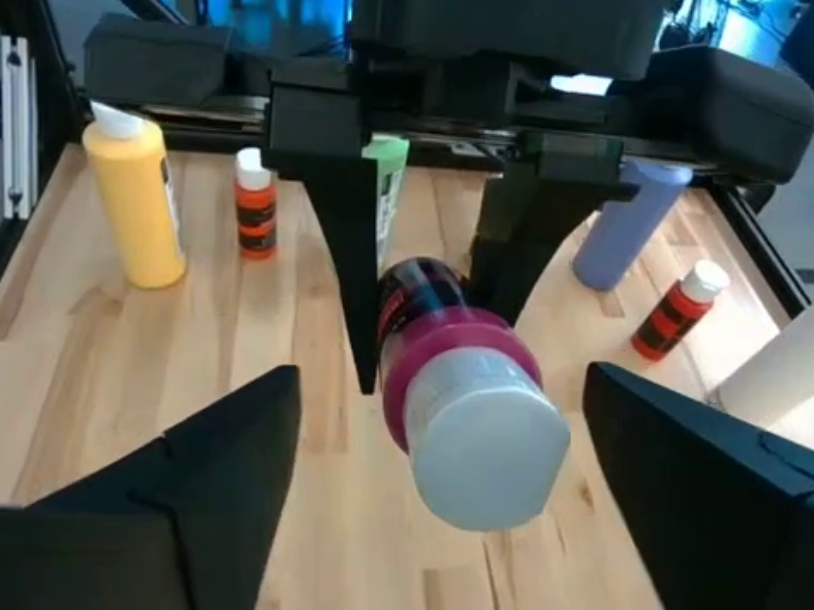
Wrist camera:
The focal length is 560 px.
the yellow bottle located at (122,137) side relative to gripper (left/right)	left
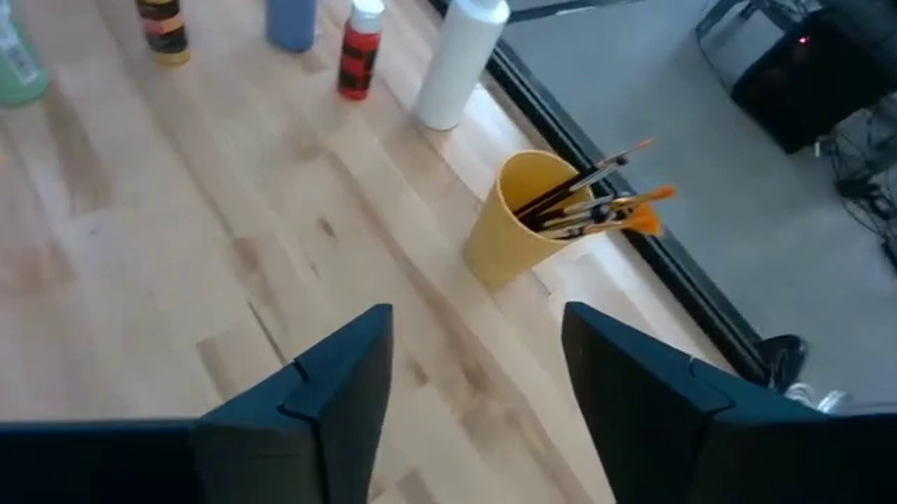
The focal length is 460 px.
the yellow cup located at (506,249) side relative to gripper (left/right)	right
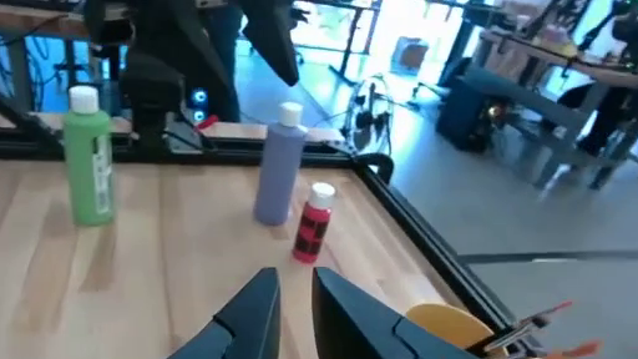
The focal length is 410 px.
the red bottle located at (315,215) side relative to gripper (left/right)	right
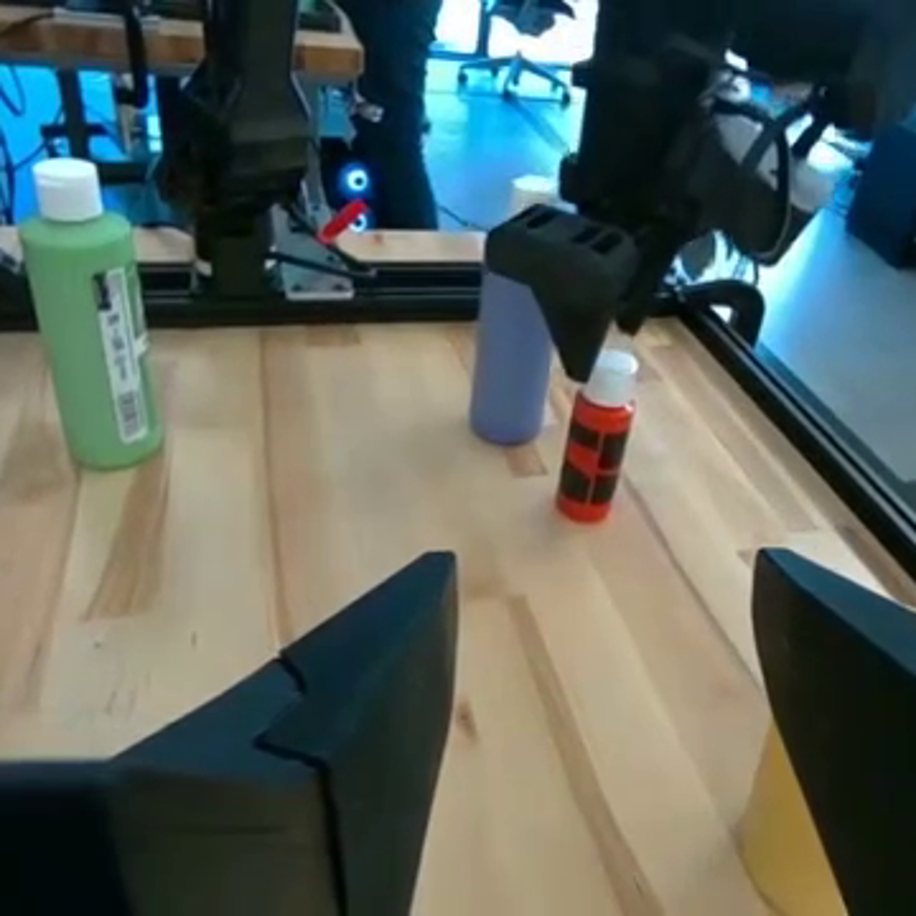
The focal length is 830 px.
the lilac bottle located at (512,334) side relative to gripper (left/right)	left
